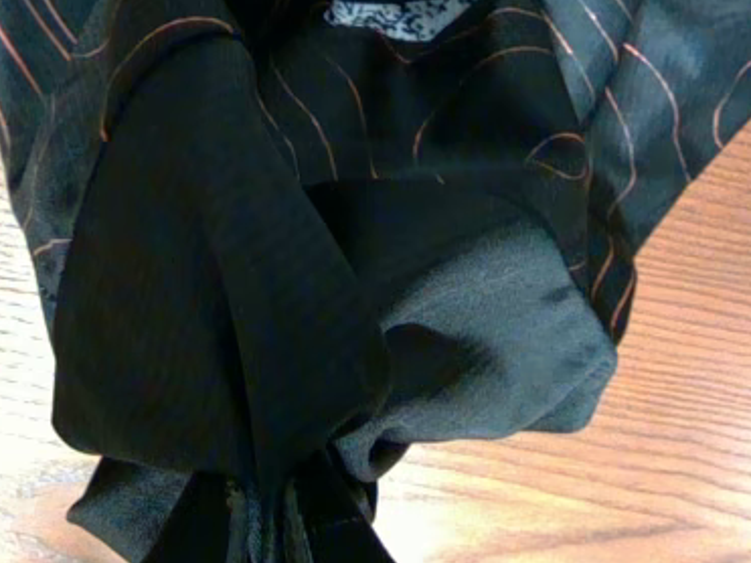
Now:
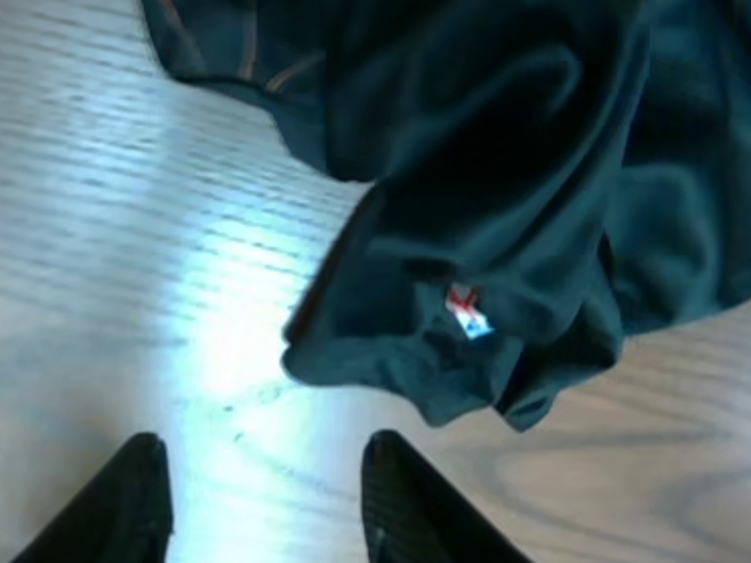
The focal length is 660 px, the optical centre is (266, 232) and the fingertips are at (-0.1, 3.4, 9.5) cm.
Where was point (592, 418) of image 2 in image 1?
[563, 518]
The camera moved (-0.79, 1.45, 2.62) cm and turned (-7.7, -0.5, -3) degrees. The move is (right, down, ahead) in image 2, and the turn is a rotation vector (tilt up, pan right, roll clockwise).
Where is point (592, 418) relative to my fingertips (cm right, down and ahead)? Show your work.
Match in image 1: (563, 518)
Lens distortion: small
With the camera's turn undone = (563, 518) rotated by (7.7, 0.5, 3) degrees = (543, 433)
Shift in x = 543 - 592 = -49 px
Pixels from centre = 543 - 266 = 277 px
Depth = (focal length * move right - pixels from centre * move ahead) / shift = (660 * (-0.79) - 277 * 2.62) / (-49) = (-521.4 - 725.74) / (-49) = -1247.14 / (-49) = 25.5 cm
Right of the camera: about 12.7 cm
Down from the camera: about 7.3 cm
Offset = (right, down, depth) - fingertips = (12.7, 7.3, 25.5) - (-0.1, 3.4, 9.5) = (12.8, 3.9, 16.0) cm
Between the fingers? no
